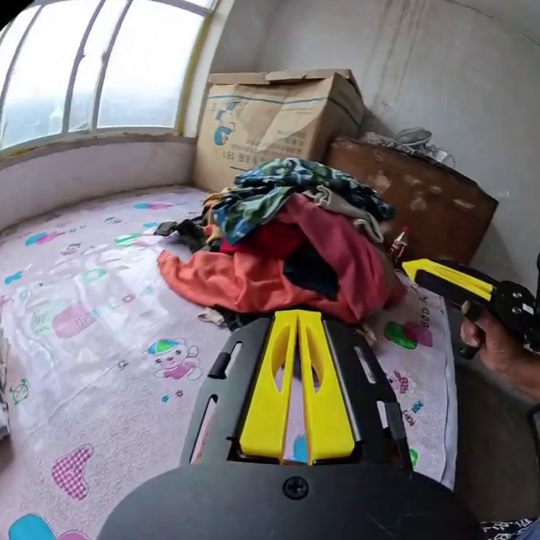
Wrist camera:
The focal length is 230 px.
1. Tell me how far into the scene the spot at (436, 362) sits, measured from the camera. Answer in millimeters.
Looks like 537 millimeters.
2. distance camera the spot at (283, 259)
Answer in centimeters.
Maybe 68.9 centimeters.
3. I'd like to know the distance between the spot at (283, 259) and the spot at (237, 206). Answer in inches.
Estimated: 8.6 inches.
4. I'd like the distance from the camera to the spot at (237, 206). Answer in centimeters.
It's roughly 69.5 centimeters from the lens.
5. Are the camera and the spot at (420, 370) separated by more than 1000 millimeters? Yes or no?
no
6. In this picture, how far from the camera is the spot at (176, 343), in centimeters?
Somewhere near 51.0 centimeters.
